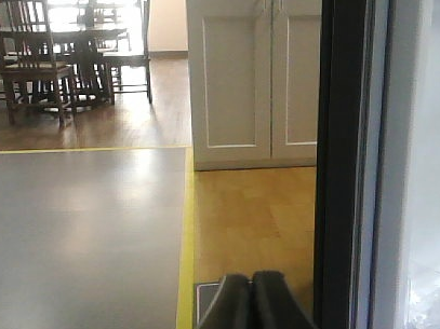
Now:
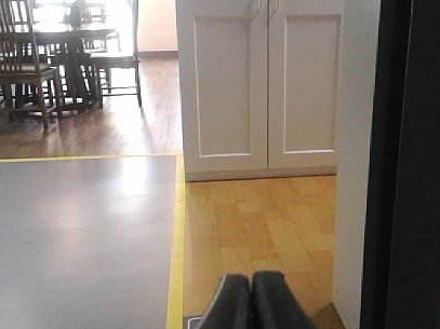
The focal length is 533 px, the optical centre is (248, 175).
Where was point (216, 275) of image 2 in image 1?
[223, 251]
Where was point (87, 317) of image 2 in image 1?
[107, 284]
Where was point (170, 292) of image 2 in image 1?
[181, 265]
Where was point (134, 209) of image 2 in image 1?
[146, 195]
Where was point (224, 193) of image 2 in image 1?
[230, 181]
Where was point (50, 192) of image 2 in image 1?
[68, 180]
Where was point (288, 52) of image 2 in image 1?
[290, 49]
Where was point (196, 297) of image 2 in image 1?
[204, 268]
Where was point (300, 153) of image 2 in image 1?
[301, 145]
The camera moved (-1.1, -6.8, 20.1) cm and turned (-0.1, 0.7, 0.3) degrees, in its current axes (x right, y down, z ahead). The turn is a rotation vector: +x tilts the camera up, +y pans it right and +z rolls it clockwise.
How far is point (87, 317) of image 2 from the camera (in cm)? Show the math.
Same point in image 1: (107, 284)
Lens distortion: small
With the camera's turn undone = (107, 284) rotated by (0.1, -0.7, -0.3) degrees = (101, 284)
Disparity in y = 284 - 317 = -33 px
Pixels from centre = 284 - 175 = 109 px
Depth = (focal length · move down - pixels from centre · move ahead) / disparity = (533 · (-6.8) - 109 · 20.1) / (-33) = (-3624.4 - 2190.9) / (-33) = -5815.3 / (-33) = 176.2 cm
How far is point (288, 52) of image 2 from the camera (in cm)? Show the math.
Same point in image 1: (290, 49)
Lens distortion: small
With the camera's turn undone = (290, 49) rotated by (0.1, -0.7, -0.3) degrees = (283, 48)
Disparity in x = 283 - 288 = -5 px, too small to triangulate
Depth ≈ 277.8 cm
